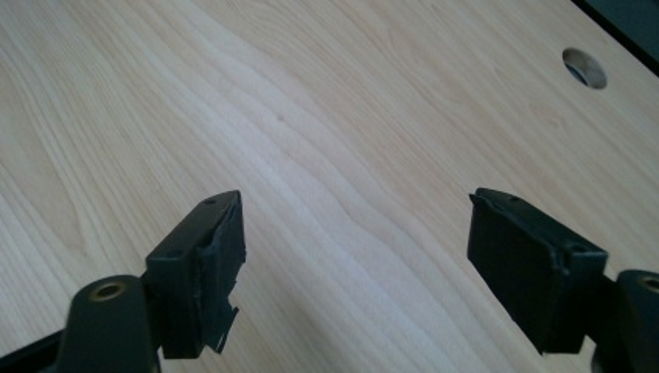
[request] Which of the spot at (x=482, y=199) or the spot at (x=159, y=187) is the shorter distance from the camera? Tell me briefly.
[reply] The spot at (x=482, y=199) sits closer.
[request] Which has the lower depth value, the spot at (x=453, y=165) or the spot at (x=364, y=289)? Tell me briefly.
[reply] The spot at (x=364, y=289) is in front.
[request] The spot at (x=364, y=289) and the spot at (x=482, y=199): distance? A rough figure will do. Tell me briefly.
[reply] I'd say 4 in.
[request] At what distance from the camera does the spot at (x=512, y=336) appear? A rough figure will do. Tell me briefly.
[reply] Somewhere near 7 in.
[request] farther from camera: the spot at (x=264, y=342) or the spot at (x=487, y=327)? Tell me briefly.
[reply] The spot at (x=487, y=327).
